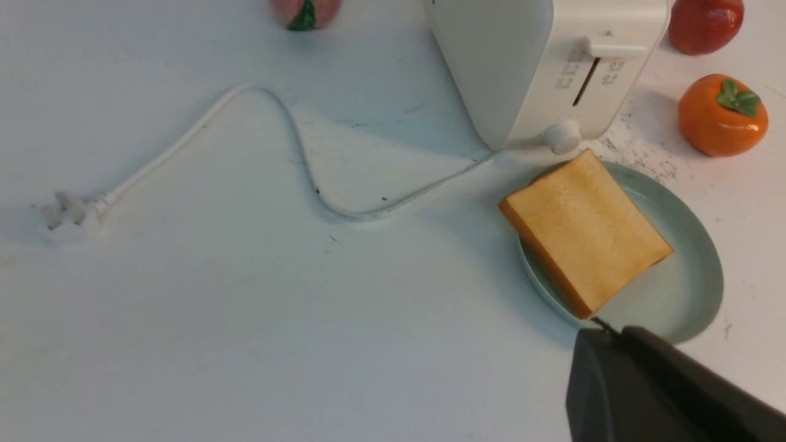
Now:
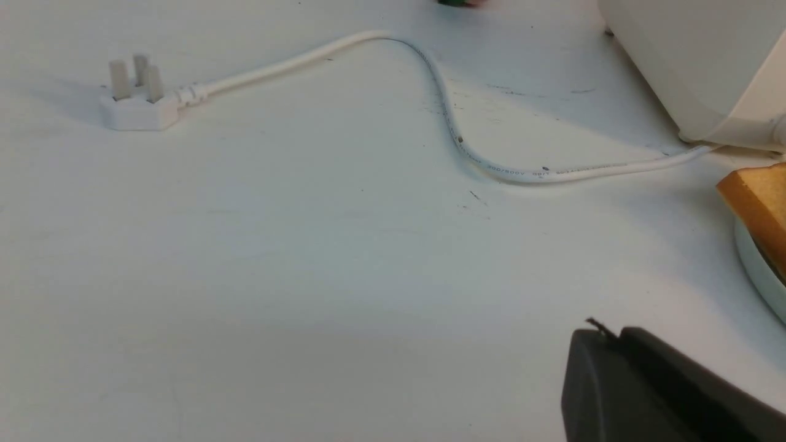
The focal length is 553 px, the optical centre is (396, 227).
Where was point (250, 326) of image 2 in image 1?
[192, 385]
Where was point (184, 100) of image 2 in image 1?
[101, 210]
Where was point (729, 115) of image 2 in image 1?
[509, 137]
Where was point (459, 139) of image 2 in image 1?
[317, 190]
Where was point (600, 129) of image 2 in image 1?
[426, 147]
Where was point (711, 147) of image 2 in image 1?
[507, 149]
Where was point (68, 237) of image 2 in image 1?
[54, 349]
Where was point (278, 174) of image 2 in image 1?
[186, 257]
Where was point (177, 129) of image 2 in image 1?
[101, 235]
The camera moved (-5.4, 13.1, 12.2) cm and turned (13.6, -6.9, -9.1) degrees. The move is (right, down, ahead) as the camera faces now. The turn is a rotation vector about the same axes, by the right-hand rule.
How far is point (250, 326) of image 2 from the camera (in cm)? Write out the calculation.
Same point in image 1: (192, 385)
Lens distortion: small
With the camera's turn undone = (192, 385) rotated by (-13.6, 6.9, 9.1) degrees = (216, 497)
Parallax in y = 497 − 326 = 171 px
Pixels from centre = 497 − 227 = 270 px
Depth = (focal length × move down − pixels from centre × move ahead) ÷ parallax = (553 × 13.1 − 270 × 12.2) ÷ 171 = (7244.3 − 3294) ÷ 171 = 3950.3 ÷ 171 = 23.1 cm
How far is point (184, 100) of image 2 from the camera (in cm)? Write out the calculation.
Same point in image 1: (101, 210)
Lens distortion: small
With the camera's turn undone = (101, 210) rotated by (-13.6, 6.9, 9.1) degrees = (175, 300)
Parallax in y = 300 − 100 = 200 px
Pixels from centre = 300 − 227 = 73 px
Depth = (focal length × move down − pixels from centre × move ahead) ÷ parallax = (553 × 13.1 − 73 × 12.2) ÷ 200 = (7244.3 − 890.6) ÷ 200 = 6353.7 ÷ 200 = 31.8 cm
